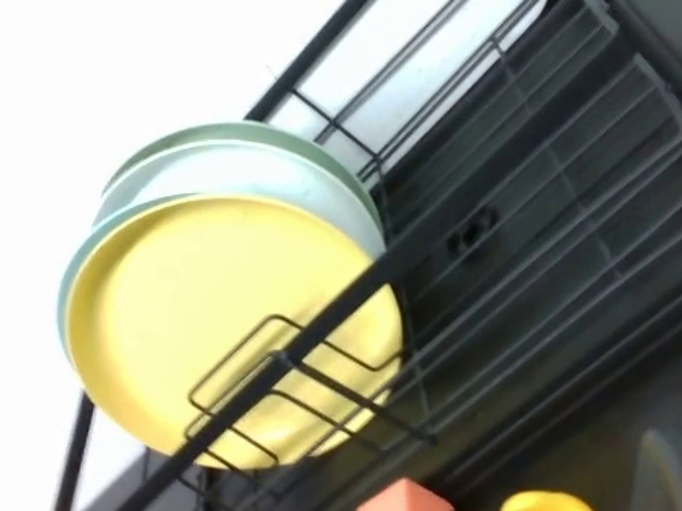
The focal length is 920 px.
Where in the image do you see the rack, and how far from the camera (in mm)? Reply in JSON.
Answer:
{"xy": [582, 169], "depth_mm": 559}

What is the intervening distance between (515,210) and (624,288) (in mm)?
119

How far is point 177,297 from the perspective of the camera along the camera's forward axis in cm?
52.7

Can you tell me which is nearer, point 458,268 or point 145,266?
point 145,266

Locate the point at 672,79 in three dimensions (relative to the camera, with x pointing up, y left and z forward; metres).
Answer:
(0.082, -0.154, 0.432)

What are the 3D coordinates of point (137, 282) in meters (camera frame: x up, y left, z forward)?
(-0.015, 0.115, 0.523)

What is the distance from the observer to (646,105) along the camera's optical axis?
546 millimetres

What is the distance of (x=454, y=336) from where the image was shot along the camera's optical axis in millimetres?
563

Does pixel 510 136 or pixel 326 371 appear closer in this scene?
pixel 510 136

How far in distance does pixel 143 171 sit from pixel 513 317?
22.8 cm

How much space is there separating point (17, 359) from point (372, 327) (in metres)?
0.40

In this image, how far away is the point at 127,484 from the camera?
793mm

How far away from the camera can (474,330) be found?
53.2 cm

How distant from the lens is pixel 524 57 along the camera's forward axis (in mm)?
685

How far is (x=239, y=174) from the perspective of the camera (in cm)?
50.9

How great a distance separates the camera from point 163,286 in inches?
20.62

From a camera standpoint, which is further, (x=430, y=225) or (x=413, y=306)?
(x=413, y=306)

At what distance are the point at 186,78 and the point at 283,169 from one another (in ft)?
0.64
